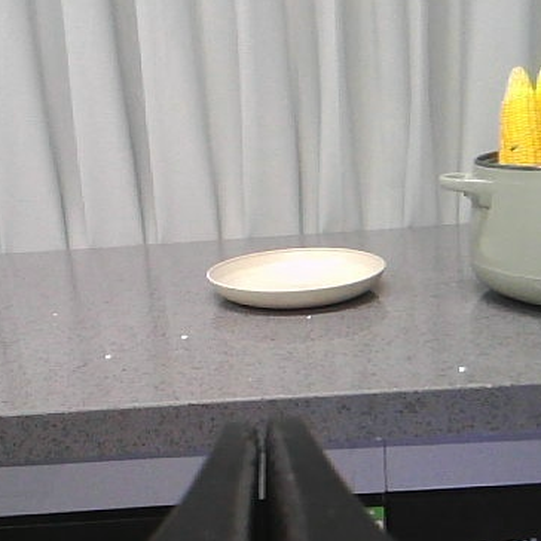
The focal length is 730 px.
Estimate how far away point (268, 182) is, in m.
1.121
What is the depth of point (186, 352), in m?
0.640
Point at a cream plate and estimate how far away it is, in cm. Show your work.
Position in the image: (290, 277)
Endpoints: (208, 278), (378, 278)
Size in the image = 378 - 208 = 170 px
True size ~ 18.3 cm
Depth = focal length * true size / size in the image = 730 * 18.3 / 170 = 78.6 cm
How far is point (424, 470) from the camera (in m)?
0.535
